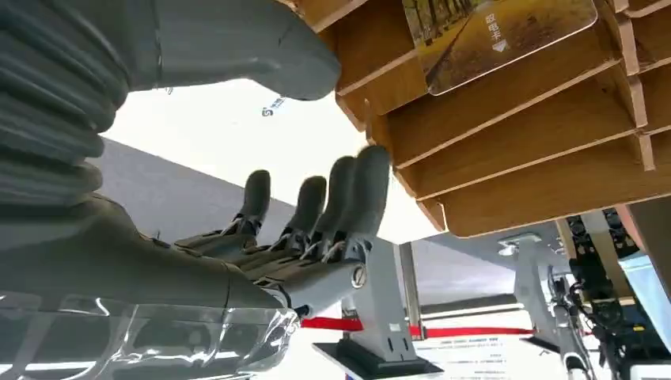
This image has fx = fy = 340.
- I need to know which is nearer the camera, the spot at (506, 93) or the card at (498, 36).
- The card at (498, 36).
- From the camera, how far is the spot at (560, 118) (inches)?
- 6.4 inches.
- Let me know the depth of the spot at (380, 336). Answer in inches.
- 52.1 inches.
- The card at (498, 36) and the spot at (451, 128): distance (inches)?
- 2.1 inches.
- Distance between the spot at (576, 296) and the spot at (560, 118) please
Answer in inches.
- 85.3 inches.
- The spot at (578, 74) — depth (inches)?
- 5.3 inches.
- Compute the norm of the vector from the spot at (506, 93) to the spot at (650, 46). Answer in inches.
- 1.9 inches.
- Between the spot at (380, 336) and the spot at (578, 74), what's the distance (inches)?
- 52.7 inches.
